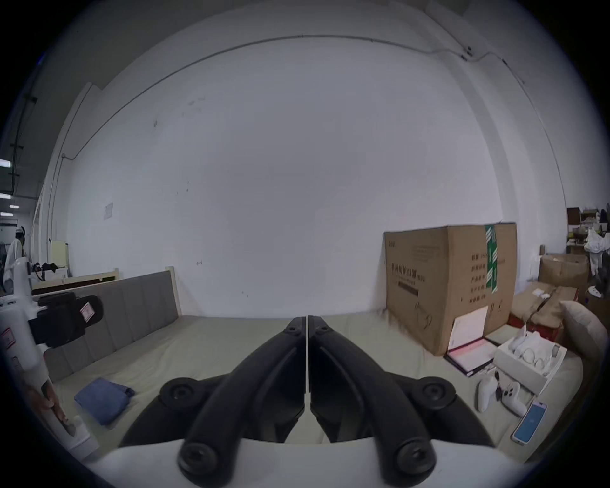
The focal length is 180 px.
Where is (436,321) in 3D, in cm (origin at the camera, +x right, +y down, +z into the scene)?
(50.1, 29.5, 52.6)

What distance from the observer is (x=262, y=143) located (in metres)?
1.101

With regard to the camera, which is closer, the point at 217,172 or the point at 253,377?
the point at 253,377

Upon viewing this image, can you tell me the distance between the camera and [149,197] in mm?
1140

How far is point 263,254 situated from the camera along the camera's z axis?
1114mm

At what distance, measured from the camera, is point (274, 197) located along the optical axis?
1.106m

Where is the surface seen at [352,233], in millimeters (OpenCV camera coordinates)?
(295, -70, 1094)

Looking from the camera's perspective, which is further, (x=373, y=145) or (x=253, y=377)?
(x=373, y=145)

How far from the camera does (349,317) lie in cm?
101.2

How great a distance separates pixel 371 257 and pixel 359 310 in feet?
1.168

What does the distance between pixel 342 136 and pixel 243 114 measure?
77.4 centimetres

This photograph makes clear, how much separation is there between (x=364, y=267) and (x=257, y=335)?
750mm

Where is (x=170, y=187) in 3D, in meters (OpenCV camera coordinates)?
(-1.071, -0.451, 1.131)

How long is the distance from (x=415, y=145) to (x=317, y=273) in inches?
46.50

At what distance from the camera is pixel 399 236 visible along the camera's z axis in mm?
864

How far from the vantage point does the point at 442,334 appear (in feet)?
1.588

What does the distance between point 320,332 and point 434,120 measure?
1.805 m

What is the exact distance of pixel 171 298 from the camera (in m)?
1.040

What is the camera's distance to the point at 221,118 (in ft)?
3.643

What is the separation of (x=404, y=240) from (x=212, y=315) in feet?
4.317
